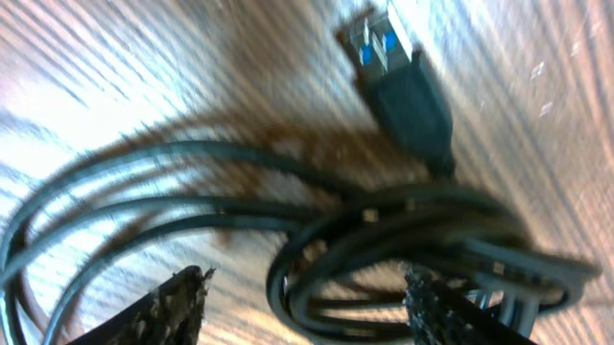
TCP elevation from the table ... 0.017m.
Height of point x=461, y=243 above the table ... 0.022m.
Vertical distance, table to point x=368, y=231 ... 0.019m.
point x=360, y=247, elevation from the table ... 0.021m.
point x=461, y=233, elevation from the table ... 0.022m.
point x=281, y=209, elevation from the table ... 0.000m.
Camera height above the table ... 0.084m.
